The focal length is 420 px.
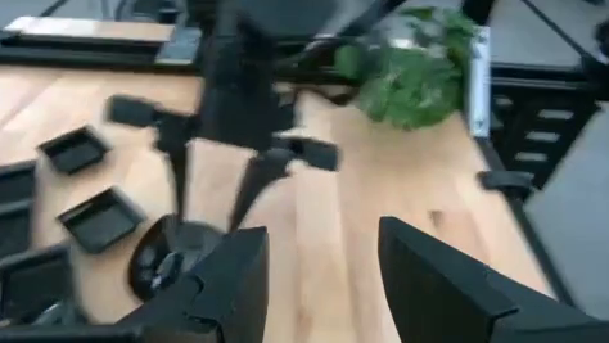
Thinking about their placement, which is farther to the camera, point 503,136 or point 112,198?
point 503,136

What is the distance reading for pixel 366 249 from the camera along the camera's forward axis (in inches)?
15.87

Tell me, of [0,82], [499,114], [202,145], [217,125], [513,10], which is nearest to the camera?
[217,125]

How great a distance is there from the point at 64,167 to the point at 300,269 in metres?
0.279

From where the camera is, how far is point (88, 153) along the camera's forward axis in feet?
1.506

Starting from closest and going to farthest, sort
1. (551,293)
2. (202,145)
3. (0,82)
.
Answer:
(551,293), (202,145), (0,82)

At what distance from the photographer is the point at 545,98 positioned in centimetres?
64.6

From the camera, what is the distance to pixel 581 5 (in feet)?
11.341

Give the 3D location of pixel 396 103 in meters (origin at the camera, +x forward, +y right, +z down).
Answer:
(0.485, 0.105, -0.079)

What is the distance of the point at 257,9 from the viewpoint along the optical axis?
232 mm

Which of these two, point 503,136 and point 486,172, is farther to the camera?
point 503,136

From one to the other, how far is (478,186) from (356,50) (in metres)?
0.227

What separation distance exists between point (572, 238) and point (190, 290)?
1.853 m

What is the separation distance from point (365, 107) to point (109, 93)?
13.85 inches

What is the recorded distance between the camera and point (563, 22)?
3.145 metres

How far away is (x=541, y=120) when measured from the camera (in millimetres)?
670

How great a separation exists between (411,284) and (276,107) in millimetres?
227

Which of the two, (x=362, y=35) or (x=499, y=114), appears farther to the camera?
(x=499, y=114)

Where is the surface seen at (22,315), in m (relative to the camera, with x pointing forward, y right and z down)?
(0.315, -0.222, 0.113)

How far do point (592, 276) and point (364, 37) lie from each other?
1.401 metres

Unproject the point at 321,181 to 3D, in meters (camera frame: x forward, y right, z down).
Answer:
(0.468, 0.019, 0.011)

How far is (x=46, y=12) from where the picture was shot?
2672 millimetres

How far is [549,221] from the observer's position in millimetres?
1661
